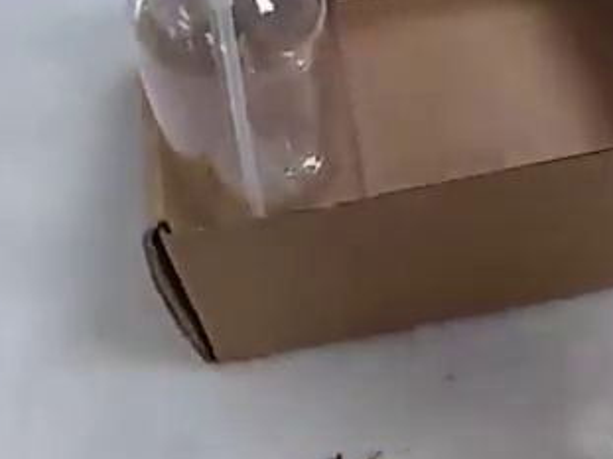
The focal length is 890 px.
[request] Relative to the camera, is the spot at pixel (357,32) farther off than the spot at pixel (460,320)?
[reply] yes
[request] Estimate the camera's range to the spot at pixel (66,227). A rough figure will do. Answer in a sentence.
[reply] From where the picture was taken, the spot at pixel (66,227) is about 31 cm away.
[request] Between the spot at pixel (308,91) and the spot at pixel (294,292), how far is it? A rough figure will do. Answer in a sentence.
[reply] A string stretched from the spot at pixel (294,292) to the spot at pixel (308,91) would measure 5 cm.
